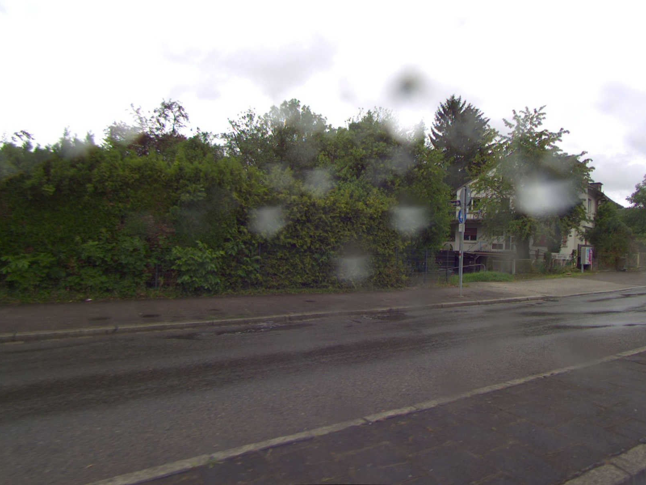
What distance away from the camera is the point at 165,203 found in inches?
377

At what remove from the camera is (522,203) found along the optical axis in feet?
89.5

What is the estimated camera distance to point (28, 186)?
26.9 feet

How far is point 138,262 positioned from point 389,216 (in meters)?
7.52

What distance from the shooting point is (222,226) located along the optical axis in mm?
10265

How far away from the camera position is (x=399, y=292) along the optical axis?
11.6 meters

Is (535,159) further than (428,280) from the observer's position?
Yes

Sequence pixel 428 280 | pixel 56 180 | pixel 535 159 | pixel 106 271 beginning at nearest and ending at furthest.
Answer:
pixel 56 180, pixel 106 271, pixel 428 280, pixel 535 159

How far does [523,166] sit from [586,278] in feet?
36.3

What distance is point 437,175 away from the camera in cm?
1528

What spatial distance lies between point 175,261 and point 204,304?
172 centimetres

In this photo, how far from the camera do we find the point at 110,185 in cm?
894

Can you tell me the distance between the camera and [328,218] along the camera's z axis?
11.8 metres

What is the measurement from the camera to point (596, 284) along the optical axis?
661 inches

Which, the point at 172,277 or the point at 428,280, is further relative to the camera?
the point at 428,280

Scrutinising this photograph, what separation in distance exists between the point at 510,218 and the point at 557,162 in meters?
4.55

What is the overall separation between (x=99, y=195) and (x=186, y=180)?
182 cm

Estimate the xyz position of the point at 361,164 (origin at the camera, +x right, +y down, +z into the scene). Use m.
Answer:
(1.53, -2.98, 15.69)

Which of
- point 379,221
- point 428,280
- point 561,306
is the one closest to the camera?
point 561,306

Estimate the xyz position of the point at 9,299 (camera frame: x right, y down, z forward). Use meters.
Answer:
(-6.29, 1.11, 8.33)

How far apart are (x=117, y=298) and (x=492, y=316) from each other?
8.31 metres

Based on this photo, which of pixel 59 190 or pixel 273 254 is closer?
pixel 59 190

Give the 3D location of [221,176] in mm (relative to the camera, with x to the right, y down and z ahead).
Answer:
(-2530, -1566, 10063)
